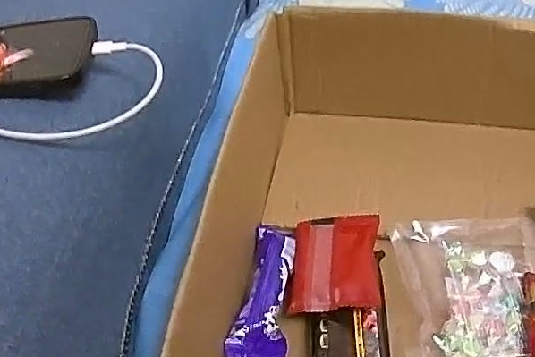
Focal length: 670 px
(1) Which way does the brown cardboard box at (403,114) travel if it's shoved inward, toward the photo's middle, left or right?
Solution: left
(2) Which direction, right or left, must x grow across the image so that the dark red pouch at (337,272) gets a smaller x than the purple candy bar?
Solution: left
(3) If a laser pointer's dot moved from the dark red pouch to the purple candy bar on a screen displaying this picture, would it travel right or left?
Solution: left
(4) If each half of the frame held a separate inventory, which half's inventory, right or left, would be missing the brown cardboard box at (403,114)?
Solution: left
